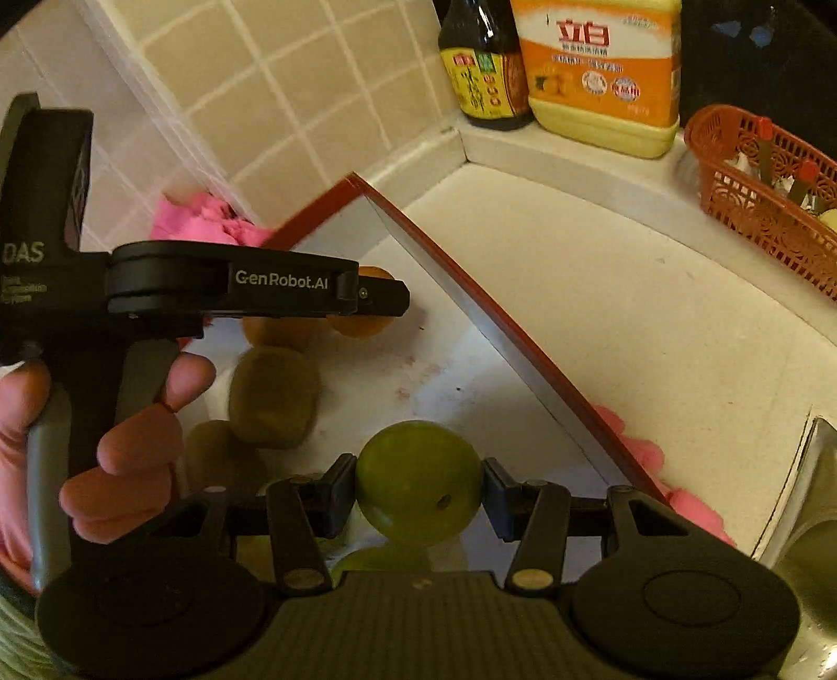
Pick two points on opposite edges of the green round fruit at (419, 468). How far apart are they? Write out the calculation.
Physical size ≈ 4.1 cm
Endpoints: (413, 546), (424, 420)
Size in pixels = sqrt((424 - 413)^2 + (546 - 420)^2) = 126 px
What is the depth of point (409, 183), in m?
0.381
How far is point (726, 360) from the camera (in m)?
0.223
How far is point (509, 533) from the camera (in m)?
0.097
